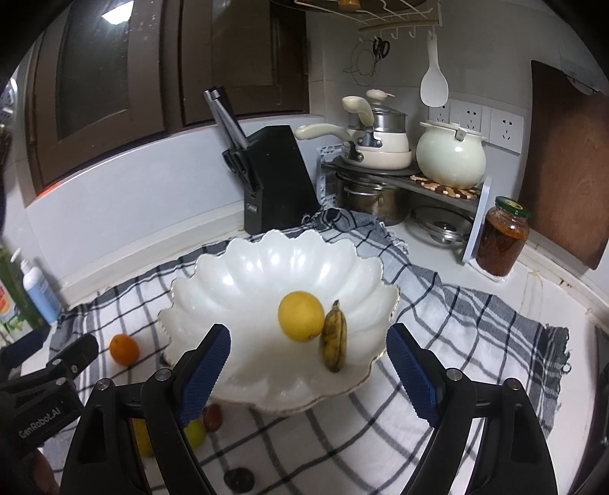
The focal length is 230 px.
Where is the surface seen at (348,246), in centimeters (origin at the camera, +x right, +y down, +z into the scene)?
(6.1, -2.3, 34.6)

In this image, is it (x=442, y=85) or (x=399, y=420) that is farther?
(x=442, y=85)

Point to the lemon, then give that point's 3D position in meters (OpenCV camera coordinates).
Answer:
[301,315], at (-0.008, 0.059, 0.254)

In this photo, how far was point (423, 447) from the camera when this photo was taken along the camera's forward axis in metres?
0.160

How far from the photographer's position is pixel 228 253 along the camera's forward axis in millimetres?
355

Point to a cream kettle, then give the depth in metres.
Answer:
(451,154), 0.352 metres

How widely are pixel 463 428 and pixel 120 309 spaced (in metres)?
0.483

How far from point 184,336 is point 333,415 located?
19.1 centimetres

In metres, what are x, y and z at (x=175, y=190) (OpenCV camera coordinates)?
(-0.282, -0.151, 0.425)

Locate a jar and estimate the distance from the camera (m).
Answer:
(502,238), 0.323 m

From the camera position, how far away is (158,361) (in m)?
0.251

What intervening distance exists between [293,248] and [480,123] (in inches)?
20.52

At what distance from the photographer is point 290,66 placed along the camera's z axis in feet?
1.580

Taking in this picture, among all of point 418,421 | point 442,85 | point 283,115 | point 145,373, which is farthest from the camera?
point 283,115

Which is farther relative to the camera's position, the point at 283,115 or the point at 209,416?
the point at 283,115

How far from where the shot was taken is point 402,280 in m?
0.359

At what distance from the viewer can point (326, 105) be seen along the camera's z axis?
0.542 m

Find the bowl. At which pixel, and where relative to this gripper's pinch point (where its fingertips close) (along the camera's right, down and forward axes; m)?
(267, 267), offset (-0.066, -0.028, 0.241)

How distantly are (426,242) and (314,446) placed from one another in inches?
18.09

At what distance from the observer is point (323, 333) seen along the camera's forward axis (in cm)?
25.9

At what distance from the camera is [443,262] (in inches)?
16.42
